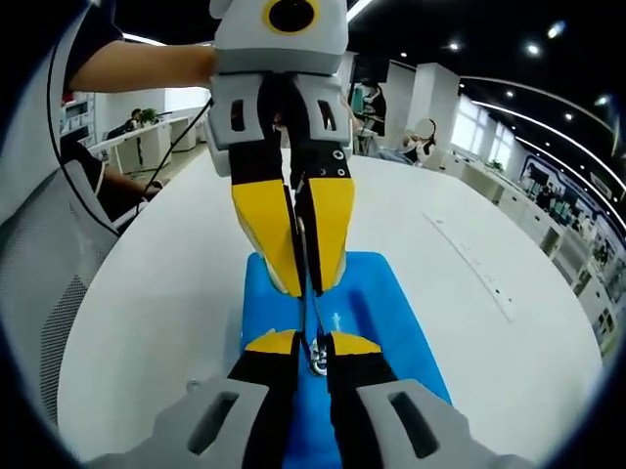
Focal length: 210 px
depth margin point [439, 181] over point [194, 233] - 45.8 centimeters
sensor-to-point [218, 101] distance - 8.4 centimeters
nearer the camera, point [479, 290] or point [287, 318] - Point [287, 318]
